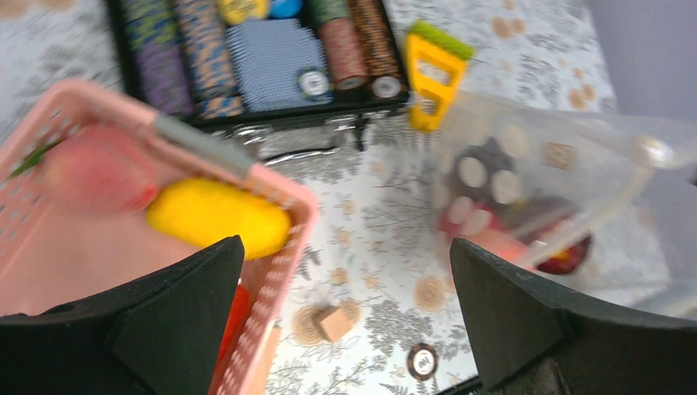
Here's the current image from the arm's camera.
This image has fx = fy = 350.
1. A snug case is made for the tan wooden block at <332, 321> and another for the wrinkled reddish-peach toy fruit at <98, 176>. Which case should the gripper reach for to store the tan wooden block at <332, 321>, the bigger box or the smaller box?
the smaller box
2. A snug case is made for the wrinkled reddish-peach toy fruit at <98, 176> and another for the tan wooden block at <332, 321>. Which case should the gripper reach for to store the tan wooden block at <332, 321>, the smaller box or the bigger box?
the smaller box
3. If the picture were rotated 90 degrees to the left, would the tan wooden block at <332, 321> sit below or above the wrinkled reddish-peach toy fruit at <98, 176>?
above
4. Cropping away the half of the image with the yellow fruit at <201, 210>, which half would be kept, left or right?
right
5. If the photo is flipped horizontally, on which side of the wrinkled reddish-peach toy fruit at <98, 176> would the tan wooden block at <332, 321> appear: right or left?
left
